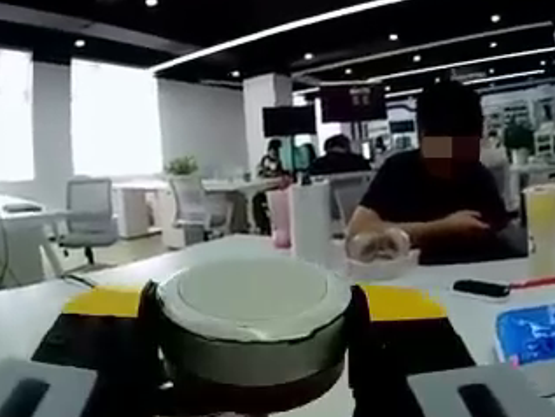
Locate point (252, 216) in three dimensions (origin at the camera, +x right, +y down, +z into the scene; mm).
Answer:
(-258, 86, 3959)

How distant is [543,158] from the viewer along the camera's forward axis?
2251mm

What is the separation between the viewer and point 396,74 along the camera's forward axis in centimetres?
540.0

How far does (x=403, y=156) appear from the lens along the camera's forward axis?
3.815 ft

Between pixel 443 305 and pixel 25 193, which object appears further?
pixel 25 193

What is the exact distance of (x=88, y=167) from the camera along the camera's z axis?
4683mm

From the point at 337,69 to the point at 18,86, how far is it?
4782mm

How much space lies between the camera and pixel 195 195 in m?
3.668

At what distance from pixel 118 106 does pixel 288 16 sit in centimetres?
286.8

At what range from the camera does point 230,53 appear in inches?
211.54

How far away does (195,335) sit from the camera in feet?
0.286

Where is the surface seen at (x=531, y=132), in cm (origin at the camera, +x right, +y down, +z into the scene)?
(200.4, -45.7, 236.1)

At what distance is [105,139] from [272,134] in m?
2.571

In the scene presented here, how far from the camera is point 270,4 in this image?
4.005 meters

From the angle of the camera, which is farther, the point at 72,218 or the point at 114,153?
the point at 114,153

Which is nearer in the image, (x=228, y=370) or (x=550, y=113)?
(x=228, y=370)

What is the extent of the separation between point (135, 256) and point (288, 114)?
2.317 m

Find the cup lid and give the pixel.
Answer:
(252,316)
